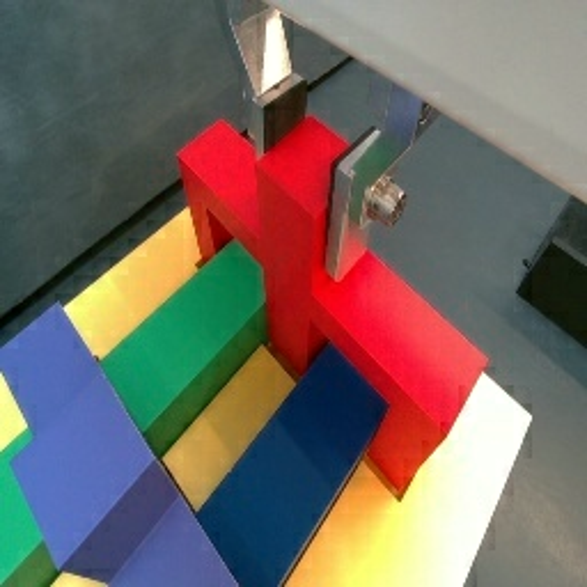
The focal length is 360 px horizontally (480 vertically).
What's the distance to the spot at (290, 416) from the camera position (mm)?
Approximately 160 mm
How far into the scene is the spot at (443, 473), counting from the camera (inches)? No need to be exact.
Approximately 7 in
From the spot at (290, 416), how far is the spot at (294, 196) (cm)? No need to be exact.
Approximately 8 cm
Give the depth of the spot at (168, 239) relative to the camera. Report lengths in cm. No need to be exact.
Approximately 24 cm
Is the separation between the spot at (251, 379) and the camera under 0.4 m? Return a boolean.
True
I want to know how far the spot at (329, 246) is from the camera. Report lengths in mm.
Approximately 126 mm
